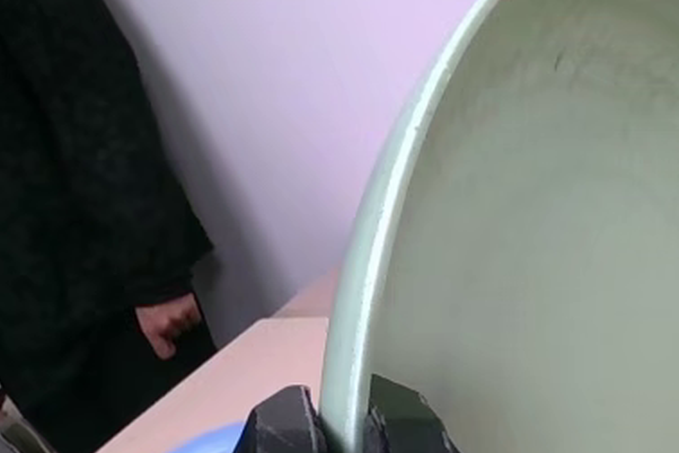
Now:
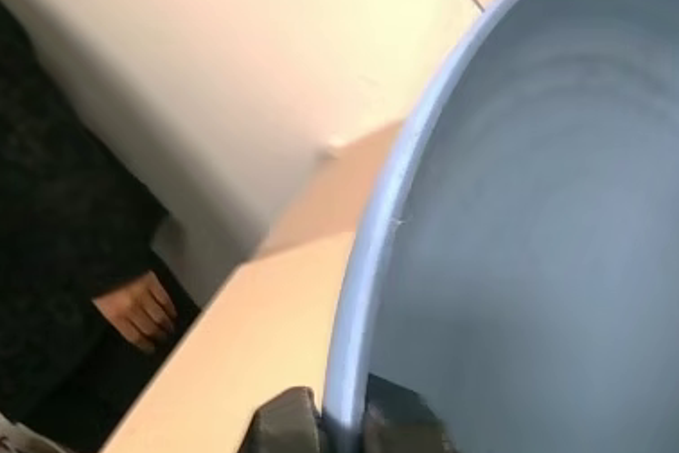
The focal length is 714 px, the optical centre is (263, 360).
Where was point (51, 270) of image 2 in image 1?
[96, 279]
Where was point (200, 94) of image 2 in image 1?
[273, 162]
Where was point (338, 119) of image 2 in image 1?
hidden
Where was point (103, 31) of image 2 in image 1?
[203, 84]
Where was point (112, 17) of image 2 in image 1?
[216, 75]
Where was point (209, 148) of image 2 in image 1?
[266, 210]
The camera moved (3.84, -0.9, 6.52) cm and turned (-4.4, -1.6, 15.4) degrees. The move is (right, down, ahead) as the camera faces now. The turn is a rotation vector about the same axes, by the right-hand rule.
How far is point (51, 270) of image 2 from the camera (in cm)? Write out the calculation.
Same point in image 1: (96, 279)
Lens distortion: small
Without the rotation = (96, 279) rotated by (4.4, 1.6, -15.4) degrees = (92, 269)
Shift in x = 92 - 51 = 41 px
Pixels from centre = 92 - 263 = -171 px
Depth = (focal length * move right - pixels from centre * move ahead) / shift = (714 * 3.84 - (-171) * 6.52) / 41 = (2741.76 - (-1114.92)) / 41 = 3856.68 / 41 = 94.1 cm
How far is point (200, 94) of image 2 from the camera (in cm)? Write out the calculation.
Same point in image 1: (273, 162)
Lens distortion: small
Without the rotation = (273, 162) rotated by (4.4, 1.6, -15.4) degrees = (232, 104)
Shift in x = 232 - 200 = 32 px
Pixels from centre = 232 - 263 = -31 px
Depth = (focal length * move right - pixels from centre * move ahead) / shift = (714 * 3.84 - (-31) * 6.52) / 32 = (2741.76 - (-202.12)) / 32 = 2943.88 / 32 = 92.0 cm
